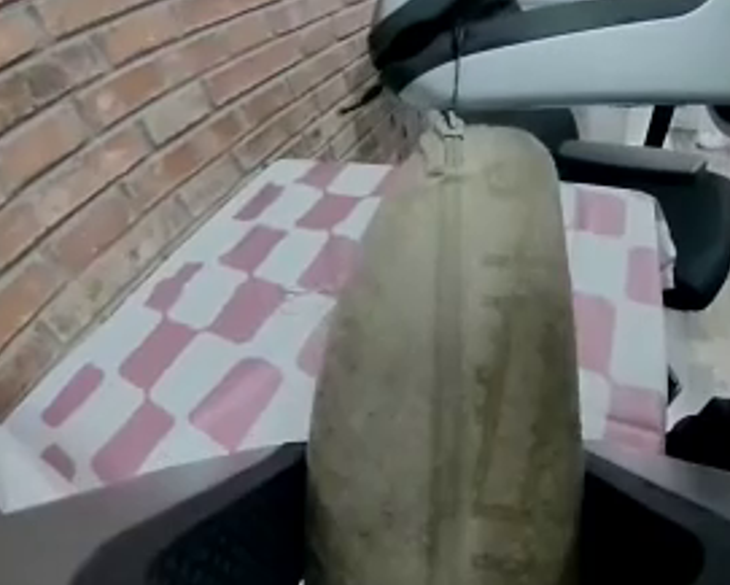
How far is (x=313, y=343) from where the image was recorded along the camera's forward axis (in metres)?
0.393

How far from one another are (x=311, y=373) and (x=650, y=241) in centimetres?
38.1

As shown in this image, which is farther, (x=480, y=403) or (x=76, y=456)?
(x=76, y=456)

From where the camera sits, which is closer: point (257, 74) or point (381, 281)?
point (381, 281)

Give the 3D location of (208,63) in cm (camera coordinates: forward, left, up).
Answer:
(52.7, 23.6, 32.6)

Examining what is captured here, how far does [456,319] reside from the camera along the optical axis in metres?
0.084

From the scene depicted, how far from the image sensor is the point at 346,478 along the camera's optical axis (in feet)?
0.262

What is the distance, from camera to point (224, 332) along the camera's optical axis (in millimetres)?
428

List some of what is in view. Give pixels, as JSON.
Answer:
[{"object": "glasses case", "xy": [451, 416]}]

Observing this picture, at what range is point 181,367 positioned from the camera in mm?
408

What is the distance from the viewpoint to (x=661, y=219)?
417 millimetres

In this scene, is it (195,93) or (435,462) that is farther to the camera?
(195,93)

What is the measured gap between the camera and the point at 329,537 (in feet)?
0.257

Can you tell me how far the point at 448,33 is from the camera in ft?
0.256

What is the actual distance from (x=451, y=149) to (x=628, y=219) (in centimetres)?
42.0

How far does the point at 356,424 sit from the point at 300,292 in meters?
0.369

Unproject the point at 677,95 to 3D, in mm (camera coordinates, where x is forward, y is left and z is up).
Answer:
(72, -72, 45)

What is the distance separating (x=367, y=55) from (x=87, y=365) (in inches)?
32.64
